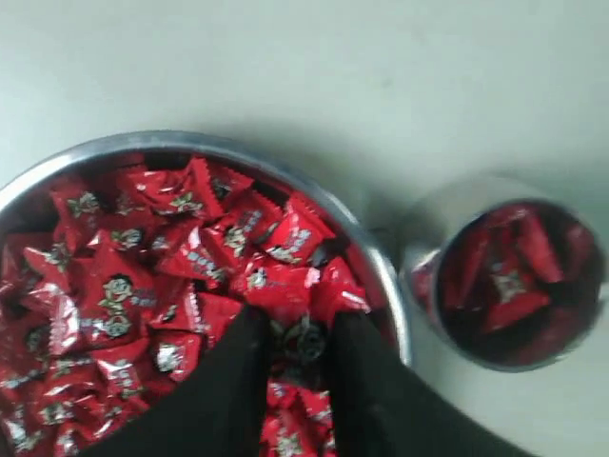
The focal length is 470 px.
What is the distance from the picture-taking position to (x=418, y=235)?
0.202 meters

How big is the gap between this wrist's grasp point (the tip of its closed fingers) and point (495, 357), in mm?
100

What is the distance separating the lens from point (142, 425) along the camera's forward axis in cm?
6.6

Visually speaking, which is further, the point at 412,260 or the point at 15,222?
the point at 15,222

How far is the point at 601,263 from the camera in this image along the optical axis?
175mm

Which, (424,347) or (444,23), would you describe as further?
(424,347)

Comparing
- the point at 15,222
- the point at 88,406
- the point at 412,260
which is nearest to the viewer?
the point at 412,260

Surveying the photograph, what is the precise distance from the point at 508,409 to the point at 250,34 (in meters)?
0.247

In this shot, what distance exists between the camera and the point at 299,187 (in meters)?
0.209

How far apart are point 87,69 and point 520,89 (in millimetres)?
219

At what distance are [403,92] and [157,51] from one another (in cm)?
12.6

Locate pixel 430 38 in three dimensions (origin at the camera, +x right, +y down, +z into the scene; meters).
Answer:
(0.063, -0.084, 0.234)

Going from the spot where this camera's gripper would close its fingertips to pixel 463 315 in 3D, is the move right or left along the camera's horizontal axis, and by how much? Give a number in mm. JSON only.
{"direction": "right", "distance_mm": 67}

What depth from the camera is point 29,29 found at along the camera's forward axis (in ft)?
0.776

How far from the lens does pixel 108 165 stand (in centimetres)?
21.5

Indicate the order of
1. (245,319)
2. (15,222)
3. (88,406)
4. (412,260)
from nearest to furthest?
(245,319) → (412,260) → (15,222) → (88,406)

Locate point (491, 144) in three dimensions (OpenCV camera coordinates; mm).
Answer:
(97, -33, 243)

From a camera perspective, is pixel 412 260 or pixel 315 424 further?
pixel 315 424

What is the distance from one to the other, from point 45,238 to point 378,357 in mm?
200

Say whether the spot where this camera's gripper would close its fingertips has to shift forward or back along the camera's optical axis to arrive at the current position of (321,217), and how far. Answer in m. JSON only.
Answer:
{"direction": "forward", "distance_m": 0.101}

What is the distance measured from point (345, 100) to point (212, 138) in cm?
7.4

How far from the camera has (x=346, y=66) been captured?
0.237m

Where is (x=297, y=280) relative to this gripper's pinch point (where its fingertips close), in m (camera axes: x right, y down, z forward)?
(-0.002, 0.005, 0.118)

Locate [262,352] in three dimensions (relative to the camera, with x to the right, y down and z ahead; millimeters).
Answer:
(-8, 30, 97)

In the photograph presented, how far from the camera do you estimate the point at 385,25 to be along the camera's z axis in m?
0.233

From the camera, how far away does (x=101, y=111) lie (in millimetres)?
242

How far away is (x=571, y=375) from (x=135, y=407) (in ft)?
0.771
